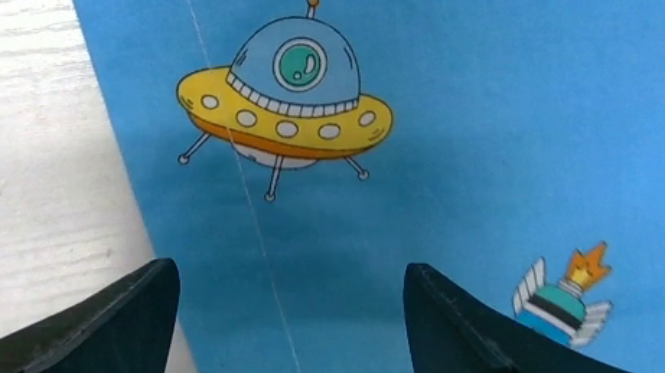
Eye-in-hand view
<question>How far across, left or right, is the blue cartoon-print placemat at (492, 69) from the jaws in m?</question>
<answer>right 0.055 metres</answer>
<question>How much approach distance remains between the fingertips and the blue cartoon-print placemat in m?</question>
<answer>approx. 0.047 metres</answer>
